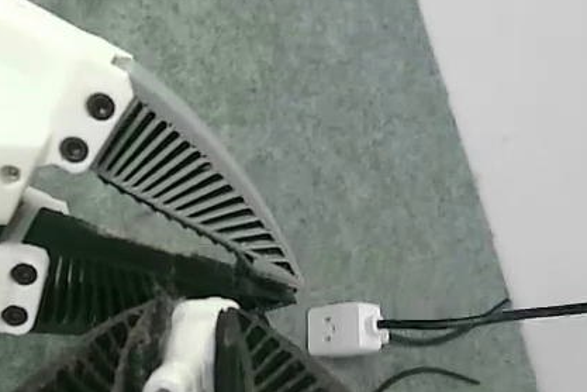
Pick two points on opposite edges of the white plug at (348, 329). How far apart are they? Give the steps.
True span ≈ 3.2 cm
Endpoints: (348, 302), (348, 356)
Span in pixels = 356 − 302 = 54 px
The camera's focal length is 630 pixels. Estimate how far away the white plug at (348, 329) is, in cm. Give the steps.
Depth = focal length × true span / span in pixels = 630 × 3.2 / 54 = 37.3 cm
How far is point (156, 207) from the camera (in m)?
0.147
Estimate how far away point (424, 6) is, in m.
0.556
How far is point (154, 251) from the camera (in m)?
0.158
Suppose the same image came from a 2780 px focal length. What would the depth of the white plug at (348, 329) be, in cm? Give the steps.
Depth = focal length × true span / span in pixels = 2780 × 3.2 / 54 = 164.7 cm
